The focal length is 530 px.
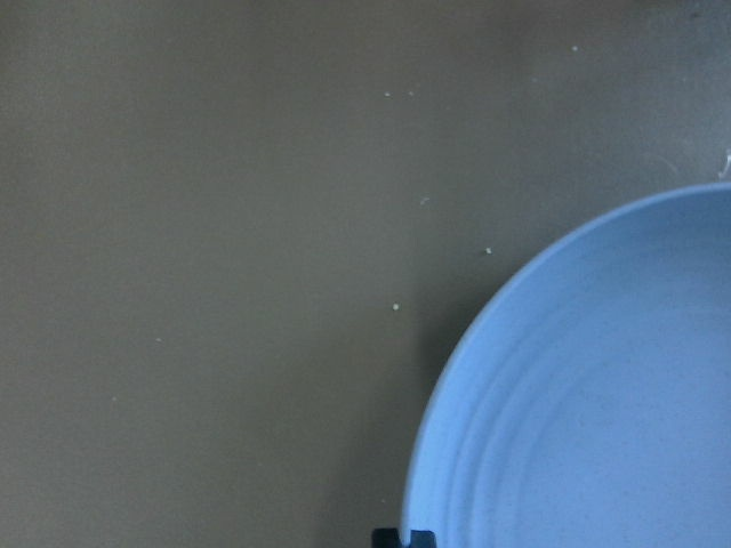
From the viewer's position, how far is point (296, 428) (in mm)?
181

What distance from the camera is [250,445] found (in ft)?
0.591

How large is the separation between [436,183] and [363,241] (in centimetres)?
3.3

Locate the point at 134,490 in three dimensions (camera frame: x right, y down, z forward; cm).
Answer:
(-7.8, 7.1, 17.7)

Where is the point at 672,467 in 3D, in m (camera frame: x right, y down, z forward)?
(0.107, 0.066, 0.185)

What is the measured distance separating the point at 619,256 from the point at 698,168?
0.049m

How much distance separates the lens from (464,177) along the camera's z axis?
18.7 centimetres

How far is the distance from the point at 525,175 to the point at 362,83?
6.6 centimetres

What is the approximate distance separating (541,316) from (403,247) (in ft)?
0.171

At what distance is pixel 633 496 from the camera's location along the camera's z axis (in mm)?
184

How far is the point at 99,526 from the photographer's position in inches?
6.94

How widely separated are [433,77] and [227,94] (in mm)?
72

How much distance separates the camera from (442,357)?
0.185 meters

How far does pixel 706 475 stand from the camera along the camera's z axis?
0.184 meters

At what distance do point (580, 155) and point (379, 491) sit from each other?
0.451ft

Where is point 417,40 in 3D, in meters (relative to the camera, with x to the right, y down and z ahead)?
(0.018, -0.084, 0.188)

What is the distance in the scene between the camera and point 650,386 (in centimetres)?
18.6

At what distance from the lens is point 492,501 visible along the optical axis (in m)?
0.180
